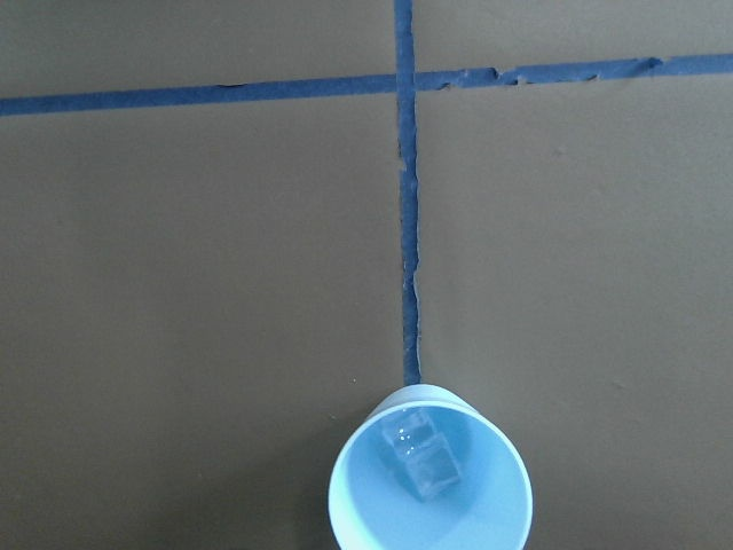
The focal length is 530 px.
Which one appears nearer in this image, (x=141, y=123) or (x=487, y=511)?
(x=487, y=511)

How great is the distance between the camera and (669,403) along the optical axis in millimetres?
273

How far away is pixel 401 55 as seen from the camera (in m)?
0.283

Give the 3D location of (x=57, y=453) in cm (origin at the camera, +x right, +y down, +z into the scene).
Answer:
(-17.6, 10.2, 30.0)

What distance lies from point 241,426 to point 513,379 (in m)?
0.150

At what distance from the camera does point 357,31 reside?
285 millimetres

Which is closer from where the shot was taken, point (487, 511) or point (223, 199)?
point (487, 511)

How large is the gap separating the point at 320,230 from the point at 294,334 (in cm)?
5.8

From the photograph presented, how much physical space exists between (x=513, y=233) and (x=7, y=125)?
0.291 m

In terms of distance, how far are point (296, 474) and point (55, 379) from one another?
14.7cm

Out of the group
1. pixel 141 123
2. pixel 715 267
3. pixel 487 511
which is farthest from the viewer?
pixel 141 123

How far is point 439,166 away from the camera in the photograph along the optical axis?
0.282 metres

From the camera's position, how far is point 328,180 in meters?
0.287

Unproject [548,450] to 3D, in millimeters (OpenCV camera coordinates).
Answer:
(95, 93, 278)

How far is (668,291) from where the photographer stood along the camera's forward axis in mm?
273

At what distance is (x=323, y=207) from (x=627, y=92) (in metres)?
0.169

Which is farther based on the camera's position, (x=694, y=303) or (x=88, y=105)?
(x=88, y=105)

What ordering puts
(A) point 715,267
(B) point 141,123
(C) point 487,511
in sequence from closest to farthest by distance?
(C) point 487,511 < (A) point 715,267 < (B) point 141,123

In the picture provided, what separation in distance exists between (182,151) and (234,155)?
1.15 inches

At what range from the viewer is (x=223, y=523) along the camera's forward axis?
0.292m

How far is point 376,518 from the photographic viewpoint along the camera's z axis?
24.1cm

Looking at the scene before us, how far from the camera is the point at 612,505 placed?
27.6 centimetres

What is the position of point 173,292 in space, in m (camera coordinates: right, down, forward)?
(-0.108, 0.011, 0.295)
